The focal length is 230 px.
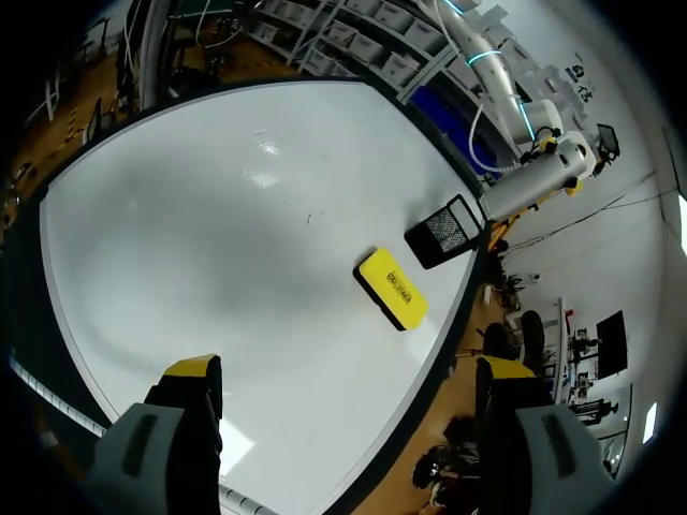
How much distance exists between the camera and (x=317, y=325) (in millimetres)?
239

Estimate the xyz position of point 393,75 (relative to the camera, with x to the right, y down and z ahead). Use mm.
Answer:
(379, -1600, 1418)

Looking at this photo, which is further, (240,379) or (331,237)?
(331,237)

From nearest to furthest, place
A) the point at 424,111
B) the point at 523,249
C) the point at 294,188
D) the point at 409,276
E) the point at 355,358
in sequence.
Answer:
1. the point at 355,358
2. the point at 294,188
3. the point at 409,276
4. the point at 424,111
5. the point at 523,249

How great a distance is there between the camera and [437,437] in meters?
1.13

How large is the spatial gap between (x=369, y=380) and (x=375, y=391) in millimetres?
17

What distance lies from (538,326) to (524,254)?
1585mm

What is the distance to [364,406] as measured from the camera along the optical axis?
22.9cm

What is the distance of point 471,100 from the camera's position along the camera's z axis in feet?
4.24

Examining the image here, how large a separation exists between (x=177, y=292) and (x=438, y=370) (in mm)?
362

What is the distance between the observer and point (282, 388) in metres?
0.20

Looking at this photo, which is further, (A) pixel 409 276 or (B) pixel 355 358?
(A) pixel 409 276

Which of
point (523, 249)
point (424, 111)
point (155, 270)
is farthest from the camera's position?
point (523, 249)

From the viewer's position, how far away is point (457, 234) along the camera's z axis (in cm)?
29.1

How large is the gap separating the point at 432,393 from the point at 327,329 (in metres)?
0.20

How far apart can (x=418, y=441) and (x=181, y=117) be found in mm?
1752

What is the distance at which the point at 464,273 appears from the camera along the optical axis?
1.403ft

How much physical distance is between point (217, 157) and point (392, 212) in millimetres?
286

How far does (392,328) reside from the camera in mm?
288

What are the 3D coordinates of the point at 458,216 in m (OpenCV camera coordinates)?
(0.173, -0.073, 0.322)

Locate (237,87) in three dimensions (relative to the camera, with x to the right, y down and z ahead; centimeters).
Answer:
(-21.7, -34.2, 30.1)

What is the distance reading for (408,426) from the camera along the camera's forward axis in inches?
9.67

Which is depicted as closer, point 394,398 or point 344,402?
point 344,402
